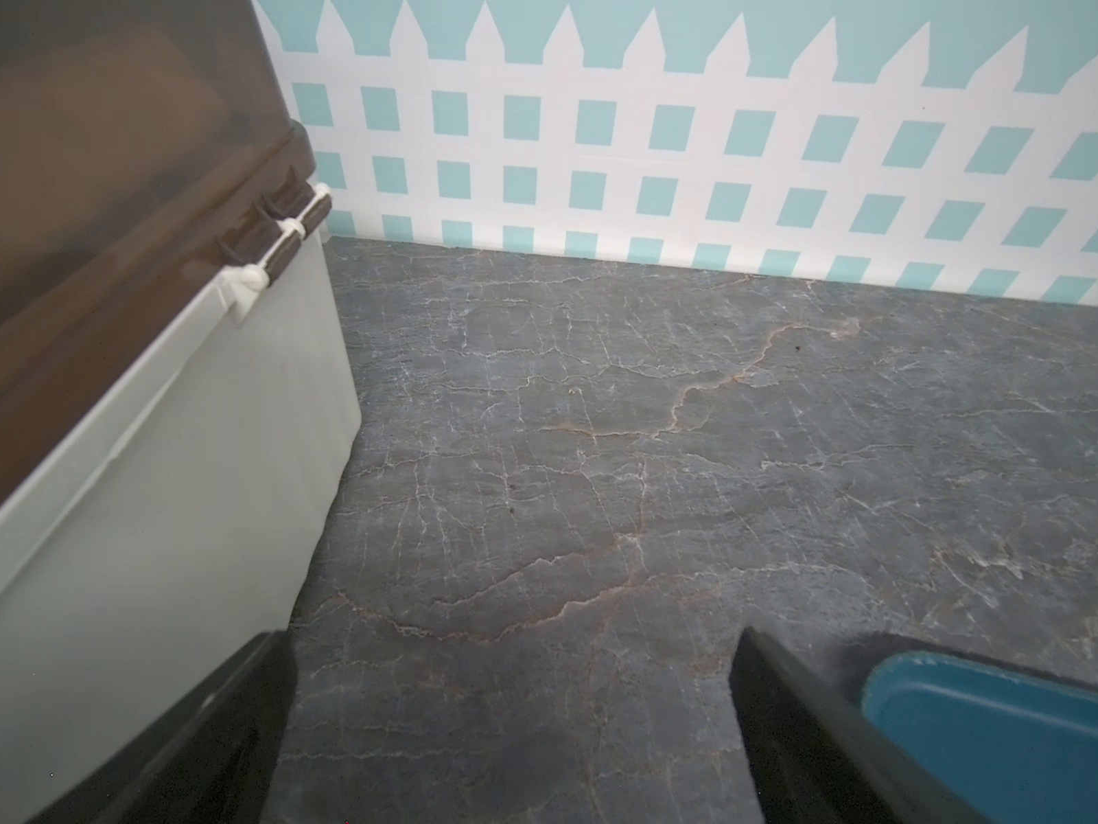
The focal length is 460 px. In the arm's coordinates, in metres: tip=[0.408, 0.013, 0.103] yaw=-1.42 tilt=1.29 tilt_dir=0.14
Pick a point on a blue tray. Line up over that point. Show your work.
Blue tray: at (1044, 750)
Spot straight below the gripper: (501, 768)
Gap right in the image: about 0.190 m
Gap up in the image: about 0.005 m
Image right, in the arm's axes = (cos(yaw), sin(yaw)) = (cos(-1.42), sin(-1.42)) = (0.150, -0.989)
Image up, in the arm's axes = (-sin(yaw), cos(yaw)) = (0.989, 0.150)
Move = gap right * image right + gap up * image up = 0.190 * (0.150, -0.989) + 0.005 * (0.989, 0.150) = (0.033, -0.187) m
New position = tip + move = (0.408, 0.013) + (0.033, -0.187) = (0.441, -0.174) m
Length of the move = sqrt(0.033^2 + (-0.187)^2) = 0.190 m
Lined up already (within 0.02 m)? 0.190 >= 0.02, so no
